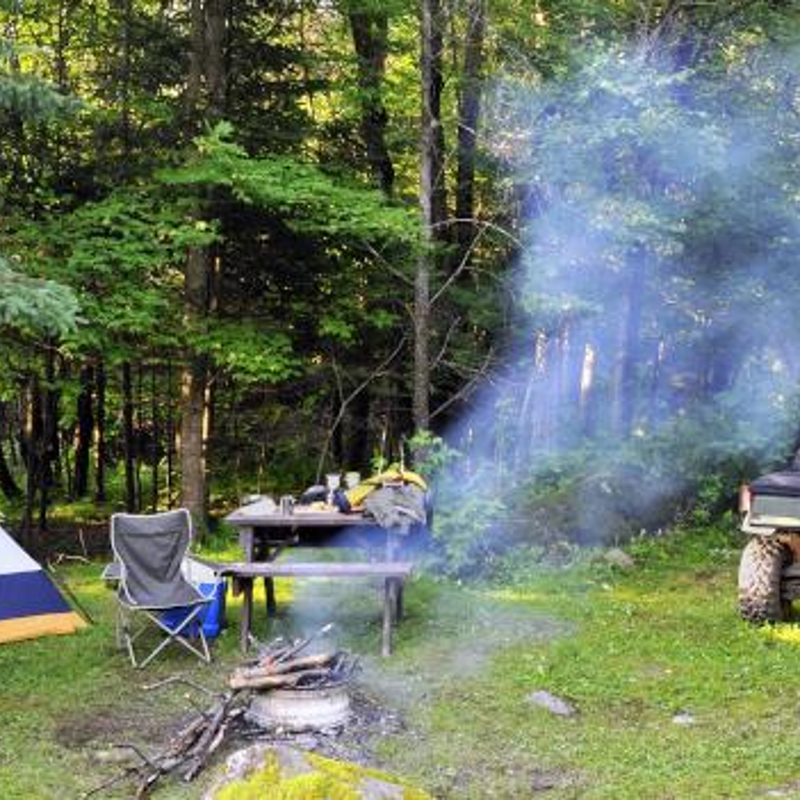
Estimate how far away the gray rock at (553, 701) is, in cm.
598.0
